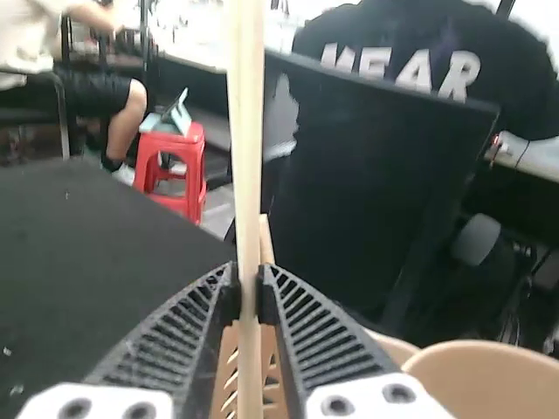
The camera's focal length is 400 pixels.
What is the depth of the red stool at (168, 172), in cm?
124.1
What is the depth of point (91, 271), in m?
0.377
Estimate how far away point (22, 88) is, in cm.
118.8
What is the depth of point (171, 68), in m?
1.686
